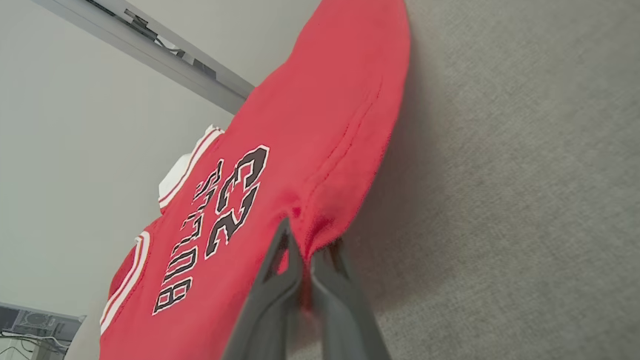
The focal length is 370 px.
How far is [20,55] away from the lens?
513mm

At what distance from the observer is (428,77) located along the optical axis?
0.645ft

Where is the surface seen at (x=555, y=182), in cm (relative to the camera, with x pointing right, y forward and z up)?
(8.2, 13.1, -0.1)

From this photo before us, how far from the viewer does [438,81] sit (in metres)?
0.190

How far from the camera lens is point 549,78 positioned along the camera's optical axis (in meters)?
0.148

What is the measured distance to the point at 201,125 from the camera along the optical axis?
0.664 metres

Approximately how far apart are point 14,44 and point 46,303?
0.812 meters

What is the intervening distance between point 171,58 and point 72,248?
58.3 cm

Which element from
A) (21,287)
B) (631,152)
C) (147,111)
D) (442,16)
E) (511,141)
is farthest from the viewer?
(21,287)

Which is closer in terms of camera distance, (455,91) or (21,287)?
(455,91)

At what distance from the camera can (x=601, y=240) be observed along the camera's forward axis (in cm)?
11.3

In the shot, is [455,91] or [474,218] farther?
[455,91]

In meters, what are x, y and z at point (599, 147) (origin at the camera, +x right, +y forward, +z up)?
(0.094, 0.125, 0.011)

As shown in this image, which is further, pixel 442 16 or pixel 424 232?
pixel 442 16

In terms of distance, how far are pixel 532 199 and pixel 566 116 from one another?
0.035m

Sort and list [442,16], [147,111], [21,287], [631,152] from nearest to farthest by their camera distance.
1. [631,152]
2. [442,16]
3. [147,111]
4. [21,287]

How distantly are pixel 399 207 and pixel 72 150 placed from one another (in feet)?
2.286

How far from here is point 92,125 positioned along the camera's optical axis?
0.624 metres

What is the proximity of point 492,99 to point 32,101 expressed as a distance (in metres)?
0.694

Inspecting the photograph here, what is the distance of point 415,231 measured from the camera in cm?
16.1

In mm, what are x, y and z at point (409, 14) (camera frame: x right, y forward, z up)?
(59, 239, 110)

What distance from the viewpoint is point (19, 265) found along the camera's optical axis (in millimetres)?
863

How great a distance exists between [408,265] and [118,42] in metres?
0.564
